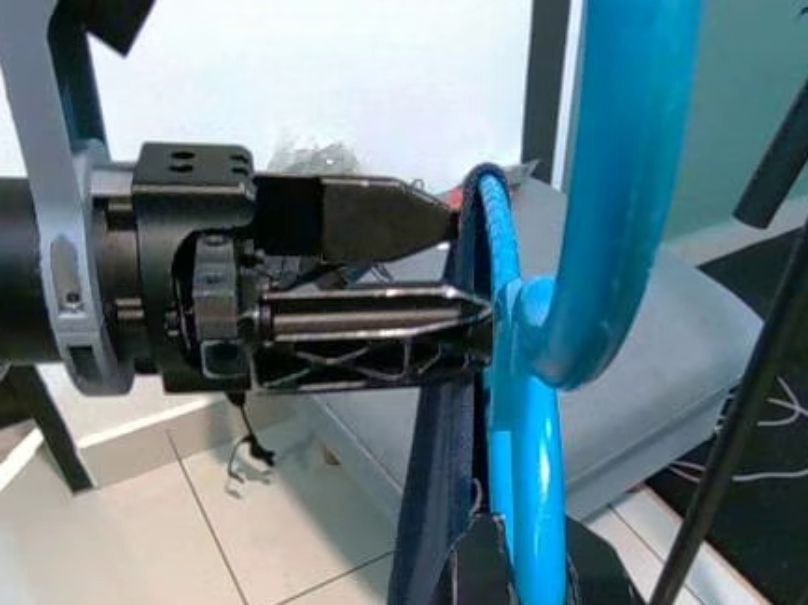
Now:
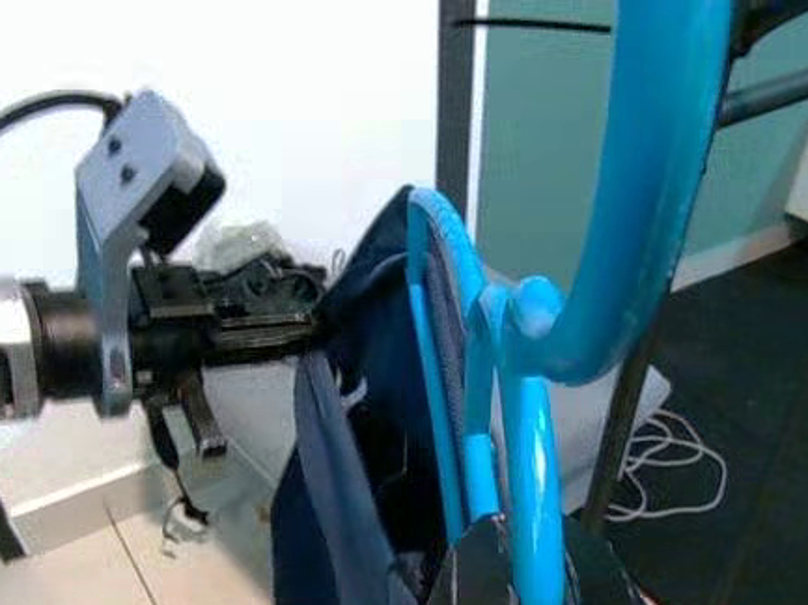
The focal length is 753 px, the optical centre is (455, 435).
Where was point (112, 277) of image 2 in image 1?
moved
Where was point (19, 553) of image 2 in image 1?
[87, 485]
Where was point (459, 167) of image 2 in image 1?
[552, 90]
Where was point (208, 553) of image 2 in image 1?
[272, 495]
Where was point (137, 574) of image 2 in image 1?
[201, 511]
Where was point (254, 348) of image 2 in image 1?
moved
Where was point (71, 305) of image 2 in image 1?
moved
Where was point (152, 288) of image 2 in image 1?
moved
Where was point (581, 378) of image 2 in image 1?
on the gripper
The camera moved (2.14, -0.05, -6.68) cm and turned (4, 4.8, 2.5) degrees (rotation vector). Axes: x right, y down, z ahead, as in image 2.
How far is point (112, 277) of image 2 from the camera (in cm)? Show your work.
Match in image 1: it moved, so can't triangulate
Depth ≈ 25.8 cm
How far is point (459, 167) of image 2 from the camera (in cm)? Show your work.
Match in image 1: (552, 90)
Lens distortion: small
Corrected for the turn = (552, 90) rotated by (-4, -4.8, -2.5) degrees = (473, 151)
Shift in y = 151 − 167 = -16 px
Pixels from centre = 151 − 435 = -284 px
Depth = (focal length × move down − pixels from centre × move ahead) ÷ shift = (753 × (-0.05) − (-284) × (-6.68)) ÷ (-16) = (-37.65 − 1897.12) ÷ (-16) = -1934.77 ÷ (-16) = 120.9 cm
